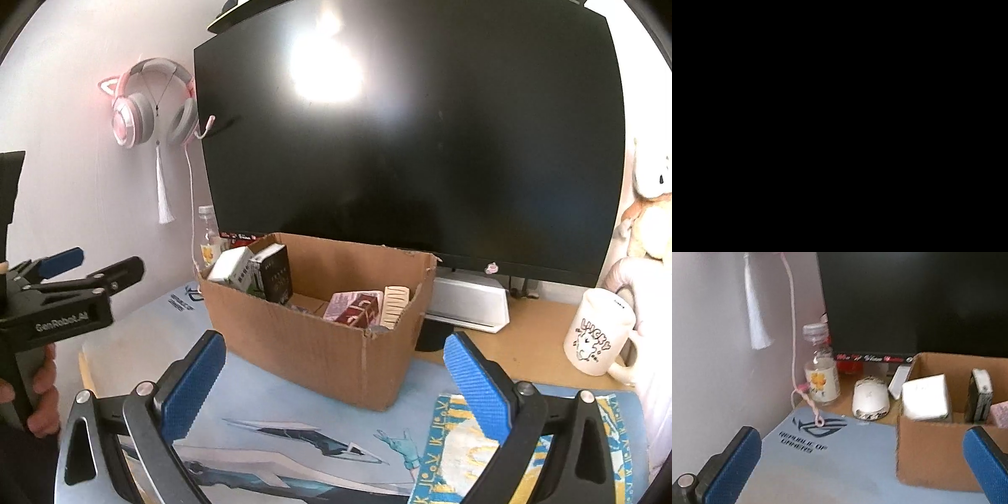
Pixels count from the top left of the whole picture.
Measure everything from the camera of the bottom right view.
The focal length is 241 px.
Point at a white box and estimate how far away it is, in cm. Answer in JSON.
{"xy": [924, 396], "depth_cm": 23.3}
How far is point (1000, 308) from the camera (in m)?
0.277
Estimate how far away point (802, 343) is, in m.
0.397
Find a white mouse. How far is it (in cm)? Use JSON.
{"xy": [871, 404], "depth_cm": 38.3}
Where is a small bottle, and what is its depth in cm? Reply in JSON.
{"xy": [821, 377], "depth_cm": 39.2}
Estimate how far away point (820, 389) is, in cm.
40.0
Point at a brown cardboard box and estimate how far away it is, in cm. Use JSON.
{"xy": [937, 454], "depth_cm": 21.4}
